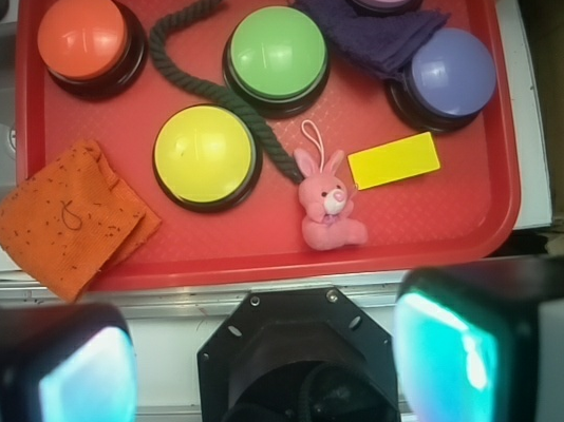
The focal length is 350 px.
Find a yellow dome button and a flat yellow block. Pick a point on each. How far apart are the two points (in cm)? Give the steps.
Yellow dome button: at (205, 153), depth ≈ 26.1 cm
Flat yellow block: at (394, 160), depth ≈ 28.0 cm
Gap across the image ≈ 14.9 cm
Depth gap = 28.0 - 26.1 = 1.9 cm
Straight-line distance = sqrt(gap across the image^2 + depth gap^2) = sqrt(14.9^2 + 1.9^2) = 15.0 cm
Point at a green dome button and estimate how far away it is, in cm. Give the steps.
Position in the image: (276, 52)
Edges: (276, 6), (276, 109)
Size in pixels = 109 - 6 = 103 px
Physical size ≈ 7.9 cm
Distance from the camera = focal length * physical size / size in pixels = 350 * 7.9 / 103 = 26.8 cm
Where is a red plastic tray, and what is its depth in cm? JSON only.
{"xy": [263, 252], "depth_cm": 29.4}
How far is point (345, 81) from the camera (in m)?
0.300
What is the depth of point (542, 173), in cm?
30.6
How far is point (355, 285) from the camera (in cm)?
28.4
